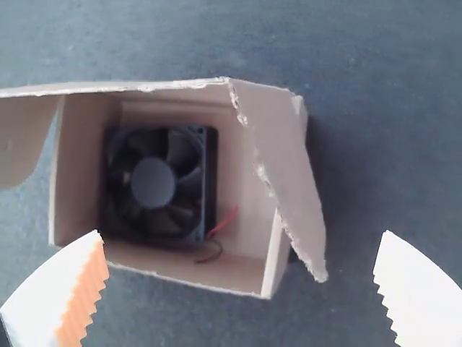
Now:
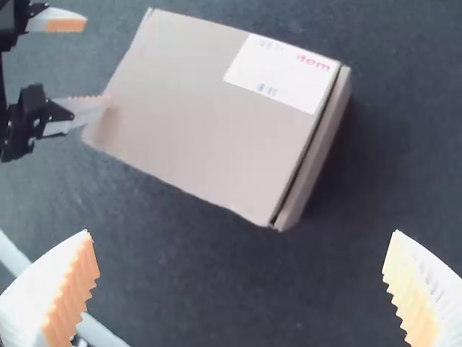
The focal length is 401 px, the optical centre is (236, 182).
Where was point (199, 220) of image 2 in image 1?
[187, 296]
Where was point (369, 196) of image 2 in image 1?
[363, 230]
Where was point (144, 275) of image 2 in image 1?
out of view
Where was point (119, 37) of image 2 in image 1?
hidden
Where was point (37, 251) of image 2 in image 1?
out of view
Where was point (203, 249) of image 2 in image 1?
[199, 324]
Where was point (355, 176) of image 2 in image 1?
[342, 213]
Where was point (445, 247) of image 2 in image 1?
[455, 259]
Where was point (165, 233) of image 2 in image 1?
[157, 316]
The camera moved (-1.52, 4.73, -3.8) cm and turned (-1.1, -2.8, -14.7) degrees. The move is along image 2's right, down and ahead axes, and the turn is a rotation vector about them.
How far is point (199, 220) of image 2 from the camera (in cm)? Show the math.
In image 1: (187, 296)
Lens distortion: too large to triangulate
Depth ≈ 38.7 cm
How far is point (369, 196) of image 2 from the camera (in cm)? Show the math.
In image 1: (363, 230)
Lens distortion: too large to triangulate
Depth ≈ 34.0 cm
